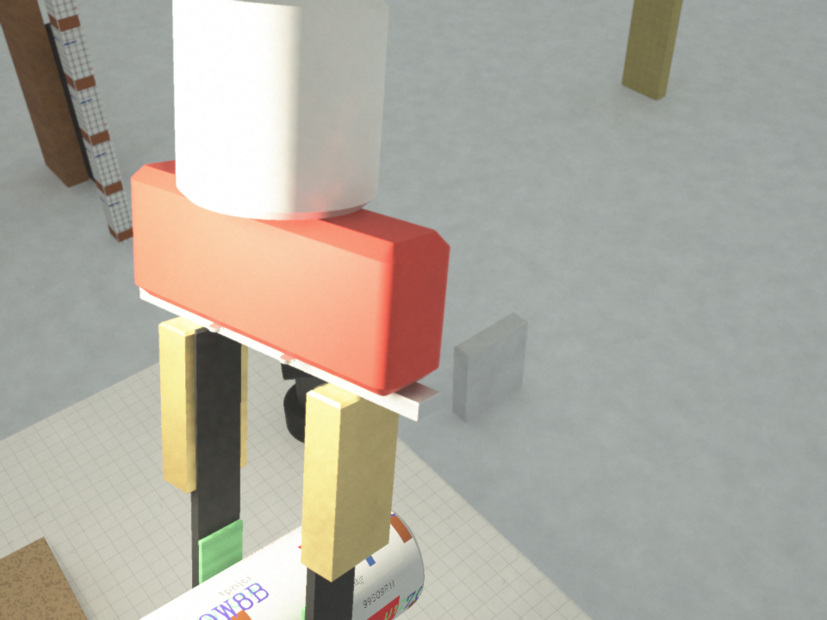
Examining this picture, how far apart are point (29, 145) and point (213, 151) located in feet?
9.93

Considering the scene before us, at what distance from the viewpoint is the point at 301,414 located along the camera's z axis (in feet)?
2.90

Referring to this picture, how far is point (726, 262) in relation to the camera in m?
2.49

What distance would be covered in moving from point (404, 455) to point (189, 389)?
0.58m

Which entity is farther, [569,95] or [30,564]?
[569,95]

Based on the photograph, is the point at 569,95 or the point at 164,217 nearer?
the point at 164,217

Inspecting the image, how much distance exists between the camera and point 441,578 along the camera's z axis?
2.586 ft

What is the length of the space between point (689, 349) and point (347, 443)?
6.802 feet

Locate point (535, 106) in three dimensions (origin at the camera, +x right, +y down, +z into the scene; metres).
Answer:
(0.417, -0.697, 3.148)

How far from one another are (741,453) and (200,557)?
183.2 cm

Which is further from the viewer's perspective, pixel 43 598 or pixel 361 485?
pixel 43 598

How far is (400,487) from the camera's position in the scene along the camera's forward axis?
33.91 inches

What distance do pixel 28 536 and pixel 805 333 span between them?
6.433ft

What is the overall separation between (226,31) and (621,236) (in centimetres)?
242.8

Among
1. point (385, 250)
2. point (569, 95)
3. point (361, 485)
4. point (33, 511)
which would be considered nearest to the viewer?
point (385, 250)

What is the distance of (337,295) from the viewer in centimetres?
26.4

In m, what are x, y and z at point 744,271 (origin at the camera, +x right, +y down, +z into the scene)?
(0.885, -0.102, 2.459)

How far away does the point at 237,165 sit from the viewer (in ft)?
0.84

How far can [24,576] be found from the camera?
0.74 m

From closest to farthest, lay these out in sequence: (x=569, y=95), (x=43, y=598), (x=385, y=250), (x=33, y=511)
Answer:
(x=385, y=250) → (x=43, y=598) → (x=33, y=511) → (x=569, y=95)

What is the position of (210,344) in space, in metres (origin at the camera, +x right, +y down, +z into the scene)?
(-0.072, 0.012, 0.325)

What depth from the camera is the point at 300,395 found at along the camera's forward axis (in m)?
0.88

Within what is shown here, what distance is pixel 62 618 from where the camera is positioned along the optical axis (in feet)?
2.33
